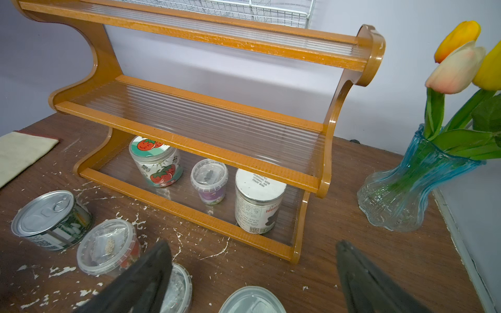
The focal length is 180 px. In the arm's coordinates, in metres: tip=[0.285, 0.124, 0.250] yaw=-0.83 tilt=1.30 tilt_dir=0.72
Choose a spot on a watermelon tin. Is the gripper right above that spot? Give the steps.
Watermelon tin: at (250, 300)
Going straight down, the gripper lands at: (244, 301)
Error right in the picture ~ 0.006 m
Error up in the picture ~ 0.001 m
Picture right, in the arm's axes = (cos(yaw), sin(yaw)) = (cos(-0.83), sin(-0.83)) = (0.675, -0.738)
Picture up, in the arm's axes = (-sin(yaw), cos(yaw)) = (0.738, 0.675)
Move = error right * picture right + error up * picture up = 0.006 * (0.675, -0.738) + 0.001 * (0.738, 0.675) = (0.005, -0.004) m
Target = tip + move = (0.285, 0.124) + (0.005, -0.004) = (0.290, 0.120) m
Length of the move = sqrt(0.005**2 + (-0.004)**2) = 0.006 m
Lined up (within 0.02 m)? 0.006 < 0.02, so yes
